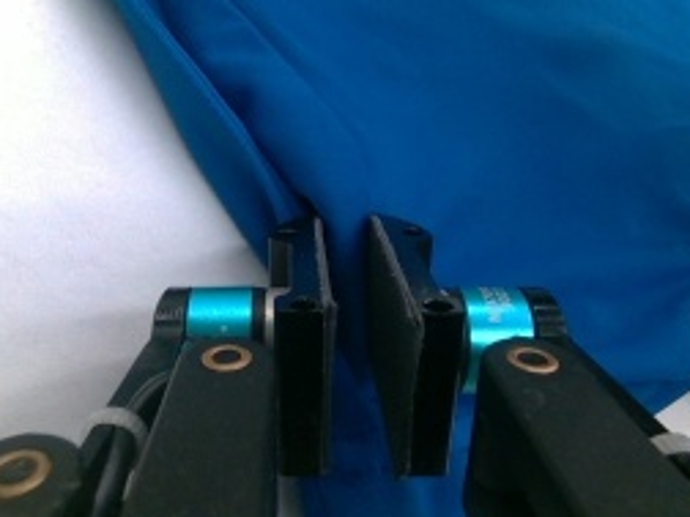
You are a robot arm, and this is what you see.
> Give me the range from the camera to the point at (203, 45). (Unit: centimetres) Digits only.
11.5
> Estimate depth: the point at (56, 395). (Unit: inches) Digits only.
3.5
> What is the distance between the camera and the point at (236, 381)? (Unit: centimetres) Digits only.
6.7
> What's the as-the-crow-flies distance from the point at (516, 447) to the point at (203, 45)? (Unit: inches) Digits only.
3.7
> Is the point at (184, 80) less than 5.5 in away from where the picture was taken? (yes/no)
Yes
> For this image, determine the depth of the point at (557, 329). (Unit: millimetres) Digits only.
85
